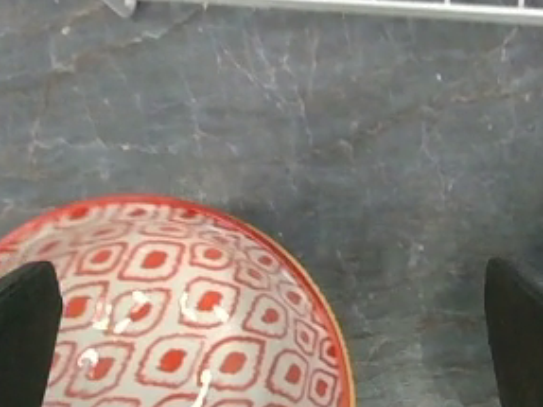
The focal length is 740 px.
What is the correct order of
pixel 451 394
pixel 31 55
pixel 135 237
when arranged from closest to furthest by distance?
pixel 135 237
pixel 451 394
pixel 31 55

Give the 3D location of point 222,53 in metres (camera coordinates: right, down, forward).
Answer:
(-0.021, -0.064, 0.315)

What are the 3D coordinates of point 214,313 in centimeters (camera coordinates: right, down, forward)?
(-1.6, 3.1, 21.2)

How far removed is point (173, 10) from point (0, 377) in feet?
0.748

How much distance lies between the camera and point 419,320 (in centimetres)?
30.2

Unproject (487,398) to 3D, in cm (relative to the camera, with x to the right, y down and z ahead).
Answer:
(8.7, 7.8, 29.8)

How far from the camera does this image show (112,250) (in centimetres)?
21.2

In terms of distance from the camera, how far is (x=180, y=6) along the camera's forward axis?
12.49 inches

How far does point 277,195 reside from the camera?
1.019 ft

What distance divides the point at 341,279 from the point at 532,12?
12.9 centimetres

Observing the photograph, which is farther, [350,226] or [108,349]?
[350,226]

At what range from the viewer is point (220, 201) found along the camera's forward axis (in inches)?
12.38

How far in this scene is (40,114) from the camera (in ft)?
1.065

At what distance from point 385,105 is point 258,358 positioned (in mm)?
137

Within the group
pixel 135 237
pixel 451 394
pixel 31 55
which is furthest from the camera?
pixel 31 55

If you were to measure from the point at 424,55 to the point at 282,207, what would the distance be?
0.282 feet

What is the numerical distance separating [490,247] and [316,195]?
7.4 centimetres

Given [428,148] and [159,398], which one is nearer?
[159,398]

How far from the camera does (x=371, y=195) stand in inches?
12.03

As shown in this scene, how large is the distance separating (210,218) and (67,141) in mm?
141

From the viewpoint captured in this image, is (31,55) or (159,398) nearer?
(159,398)

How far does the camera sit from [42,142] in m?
0.324

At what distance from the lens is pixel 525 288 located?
0.411ft
